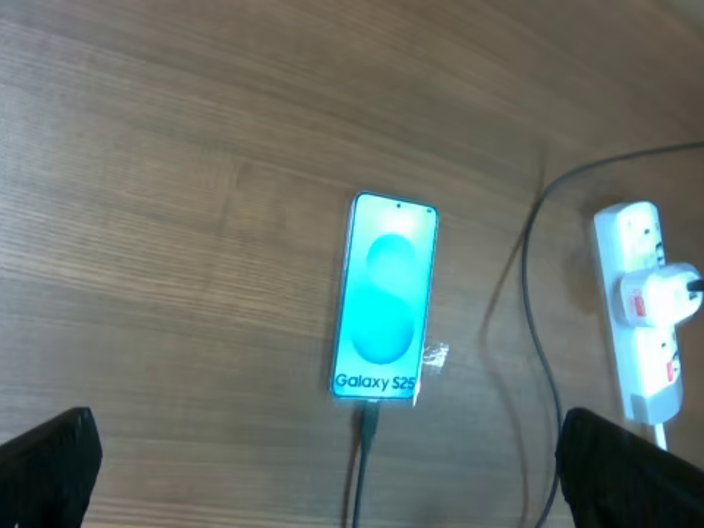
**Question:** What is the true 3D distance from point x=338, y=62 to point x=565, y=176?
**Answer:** A straight line from point x=338, y=62 to point x=565, y=176 would be 23.0 cm long.

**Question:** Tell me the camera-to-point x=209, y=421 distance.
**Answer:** Seen from the camera, point x=209, y=421 lies at a depth of 30.2 cm.

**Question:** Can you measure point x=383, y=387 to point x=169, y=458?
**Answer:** A straight line from point x=383, y=387 to point x=169, y=458 would be 15.0 cm long.

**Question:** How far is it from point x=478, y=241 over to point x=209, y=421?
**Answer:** The distance of point x=478, y=241 from point x=209, y=421 is about 24.6 cm.

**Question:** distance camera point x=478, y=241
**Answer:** The estimated depth of point x=478, y=241 from the camera is 39.2 cm.

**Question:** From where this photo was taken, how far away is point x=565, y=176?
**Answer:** The depth of point x=565, y=176 is 43.1 cm.

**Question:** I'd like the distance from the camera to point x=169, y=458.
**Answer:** In camera coordinates, point x=169, y=458 has a depth of 29.1 cm.

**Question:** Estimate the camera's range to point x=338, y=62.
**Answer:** The estimated depth of point x=338, y=62 from the camera is 34.0 cm.

